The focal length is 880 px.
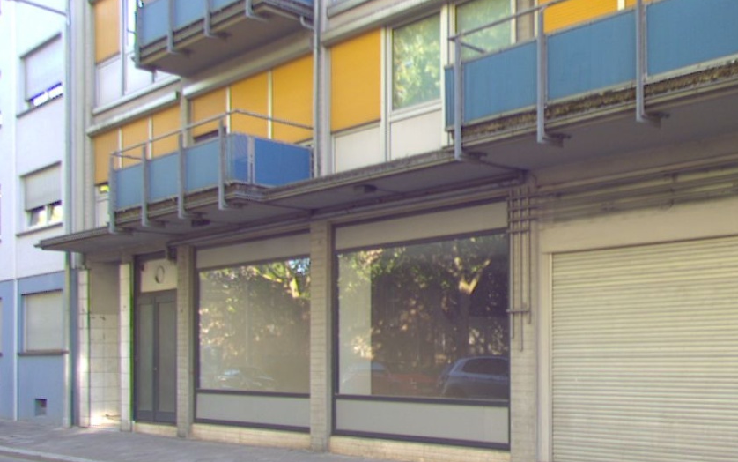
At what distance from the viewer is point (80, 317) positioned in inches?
770

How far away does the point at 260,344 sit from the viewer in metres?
17.1

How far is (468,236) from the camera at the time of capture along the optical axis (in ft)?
36.8

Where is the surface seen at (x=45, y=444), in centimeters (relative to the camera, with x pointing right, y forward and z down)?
(-589, 1679, 384)

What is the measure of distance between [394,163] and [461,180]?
1.71m

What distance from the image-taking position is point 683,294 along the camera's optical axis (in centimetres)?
883

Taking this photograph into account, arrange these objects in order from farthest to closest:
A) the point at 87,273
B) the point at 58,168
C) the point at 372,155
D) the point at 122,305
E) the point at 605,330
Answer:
the point at 58,168 → the point at 87,273 → the point at 122,305 → the point at 372,155 → the point at 605,330

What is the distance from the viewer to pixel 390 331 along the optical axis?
19.3 meters

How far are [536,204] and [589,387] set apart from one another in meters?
2.16

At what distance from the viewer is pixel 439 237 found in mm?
11613

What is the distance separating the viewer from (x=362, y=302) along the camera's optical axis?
13.7m

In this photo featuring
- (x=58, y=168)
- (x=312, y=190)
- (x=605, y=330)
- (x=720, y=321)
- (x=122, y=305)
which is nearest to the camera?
(x=720, y=321)

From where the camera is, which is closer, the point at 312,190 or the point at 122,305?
the point at 312,190

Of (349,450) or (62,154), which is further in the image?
(62,154)

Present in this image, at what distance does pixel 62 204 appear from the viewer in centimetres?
2059

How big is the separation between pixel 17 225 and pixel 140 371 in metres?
6.82

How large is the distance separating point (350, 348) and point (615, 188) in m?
5.31

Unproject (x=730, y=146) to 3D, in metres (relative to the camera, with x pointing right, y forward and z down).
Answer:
(3.59, 8.49, -0.83)

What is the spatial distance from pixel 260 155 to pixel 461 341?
921 centimetres

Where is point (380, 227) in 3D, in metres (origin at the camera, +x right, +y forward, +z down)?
(0.18, 12.66, -0.03)

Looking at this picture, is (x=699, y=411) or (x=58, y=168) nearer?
(x=699, y=411)

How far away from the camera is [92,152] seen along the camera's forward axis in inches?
784

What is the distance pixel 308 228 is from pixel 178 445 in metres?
4.60
